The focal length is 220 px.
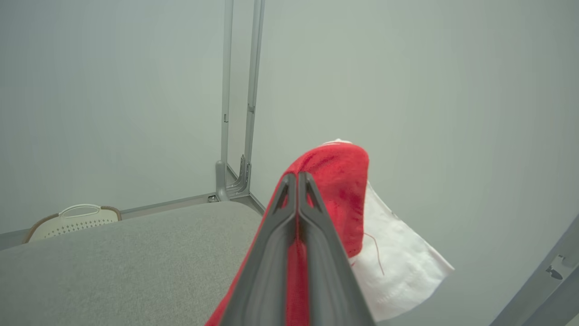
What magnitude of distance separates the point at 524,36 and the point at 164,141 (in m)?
0.996

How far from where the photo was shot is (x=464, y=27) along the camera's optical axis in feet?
1.216

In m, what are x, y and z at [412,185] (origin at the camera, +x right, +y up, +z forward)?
(0.258, -0.047, 0.459)

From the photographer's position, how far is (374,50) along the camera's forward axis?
49.5 centimetres

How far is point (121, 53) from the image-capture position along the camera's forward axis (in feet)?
2.192

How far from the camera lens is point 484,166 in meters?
0.367

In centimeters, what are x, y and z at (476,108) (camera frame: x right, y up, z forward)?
(31.9, 9.2, 37.0)

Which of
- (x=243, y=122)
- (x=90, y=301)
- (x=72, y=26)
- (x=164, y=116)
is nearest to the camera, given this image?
(x=90, y=301)

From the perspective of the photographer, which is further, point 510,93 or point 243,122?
point 243,122

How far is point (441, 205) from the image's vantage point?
0.421 m

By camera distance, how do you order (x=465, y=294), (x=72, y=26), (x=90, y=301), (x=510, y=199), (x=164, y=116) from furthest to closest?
1. (x=164, y=116)
2. (x=72, y=26)
3. (x=465, y=294)
4. (x=510, y=199)
5. (x=90, y=301)

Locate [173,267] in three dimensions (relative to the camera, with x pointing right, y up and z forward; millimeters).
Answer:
(-209, -190, 401)

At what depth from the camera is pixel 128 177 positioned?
2.697 feet

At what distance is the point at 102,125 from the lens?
70.8 cm

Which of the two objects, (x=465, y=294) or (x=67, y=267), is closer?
(x=67, y=267)

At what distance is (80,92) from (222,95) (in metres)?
0.437

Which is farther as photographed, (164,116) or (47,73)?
(164,116)

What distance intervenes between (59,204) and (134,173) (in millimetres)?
239

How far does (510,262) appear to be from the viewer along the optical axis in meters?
0.347

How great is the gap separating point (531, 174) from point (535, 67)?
161 millimetres

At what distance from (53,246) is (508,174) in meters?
0.807

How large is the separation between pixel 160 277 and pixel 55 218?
2.128 ft

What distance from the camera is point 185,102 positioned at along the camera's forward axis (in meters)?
0.844
